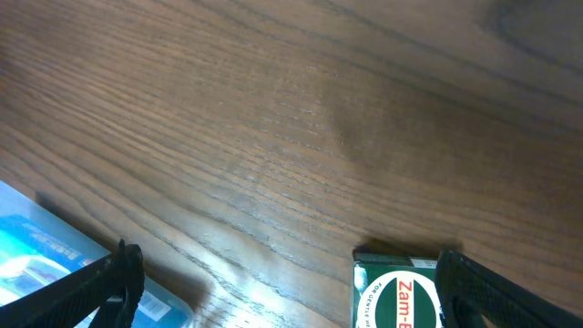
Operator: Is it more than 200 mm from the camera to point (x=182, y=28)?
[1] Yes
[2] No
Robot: 1
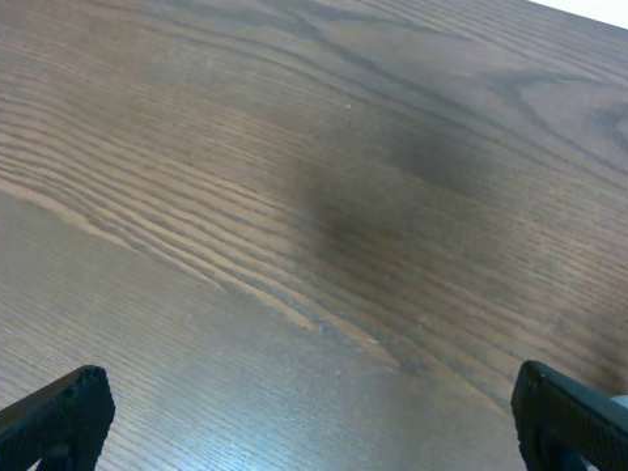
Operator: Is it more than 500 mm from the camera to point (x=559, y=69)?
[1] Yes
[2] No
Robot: 2
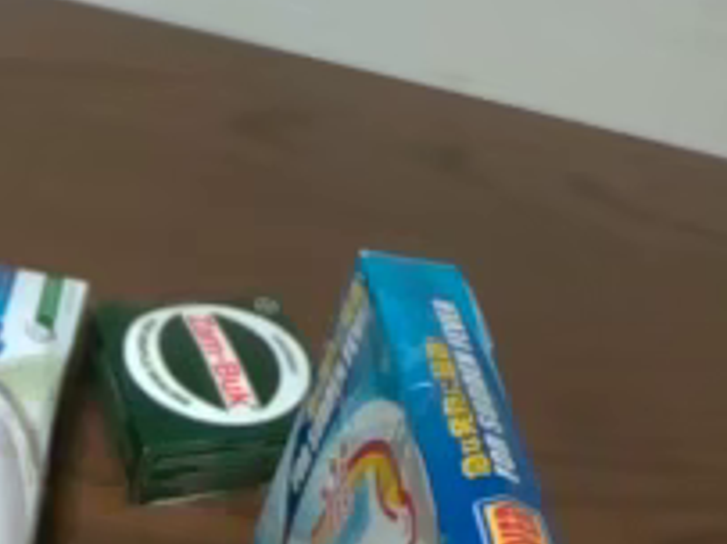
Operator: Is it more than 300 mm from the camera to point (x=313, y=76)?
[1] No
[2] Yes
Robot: 2
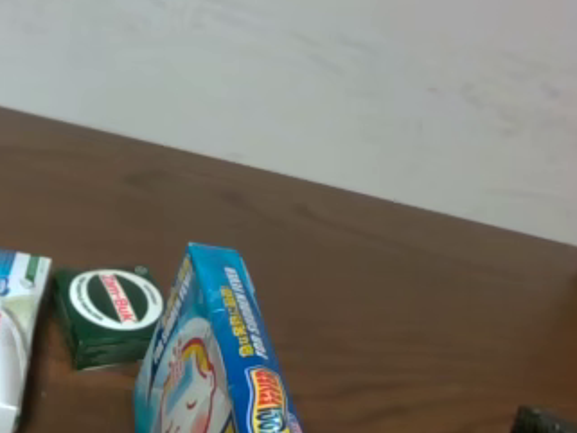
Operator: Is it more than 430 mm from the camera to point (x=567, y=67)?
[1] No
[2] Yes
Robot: 2
